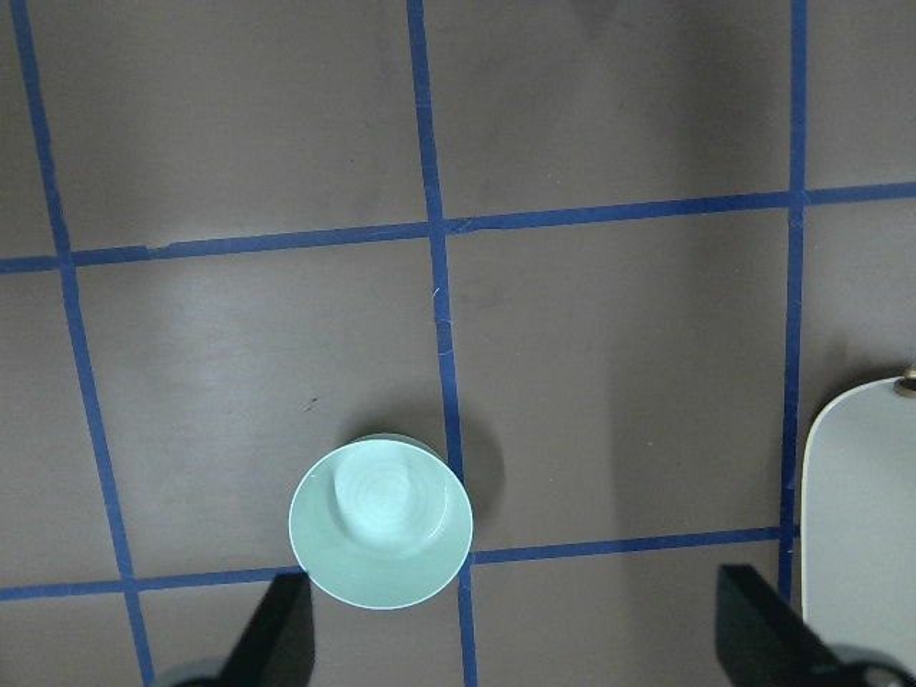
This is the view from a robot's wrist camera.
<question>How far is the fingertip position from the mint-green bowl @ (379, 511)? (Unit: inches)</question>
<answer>I'd put it at 12.9 inches.</answer>
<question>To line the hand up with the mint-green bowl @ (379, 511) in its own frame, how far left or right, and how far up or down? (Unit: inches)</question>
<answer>It's 2.8 inches to the left and 3.6 inches down.</answer>
